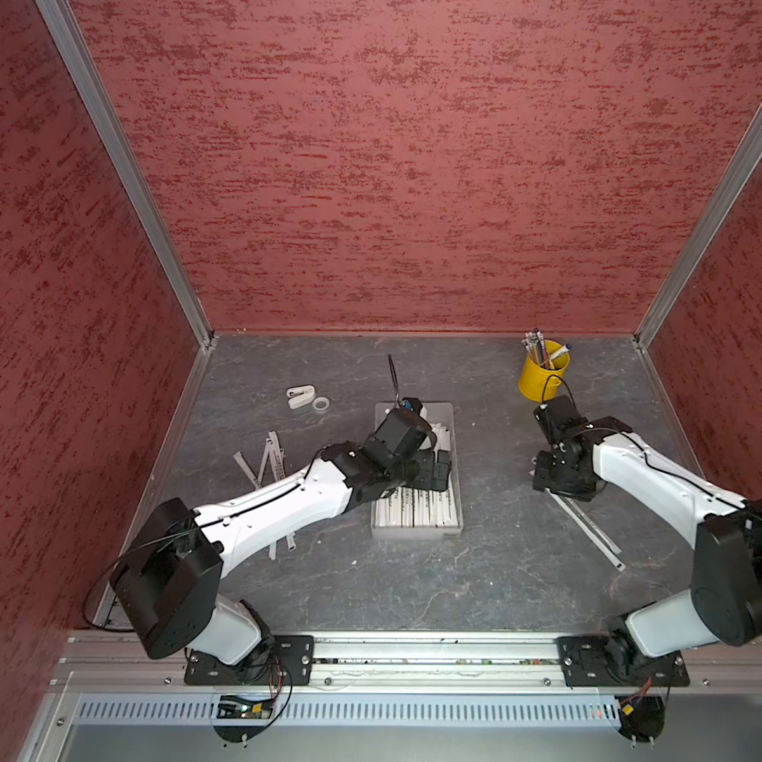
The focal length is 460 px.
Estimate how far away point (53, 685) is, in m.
0.744
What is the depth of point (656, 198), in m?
0.971
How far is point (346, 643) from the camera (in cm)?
78.2
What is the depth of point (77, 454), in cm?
78.9
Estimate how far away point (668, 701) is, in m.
0.718
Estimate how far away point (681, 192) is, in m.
0.961
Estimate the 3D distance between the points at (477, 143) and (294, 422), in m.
0.698
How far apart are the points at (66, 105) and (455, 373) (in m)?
0.906
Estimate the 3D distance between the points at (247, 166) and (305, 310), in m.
0.390
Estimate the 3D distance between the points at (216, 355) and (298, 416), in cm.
31.4
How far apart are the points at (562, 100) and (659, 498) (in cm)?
69.2
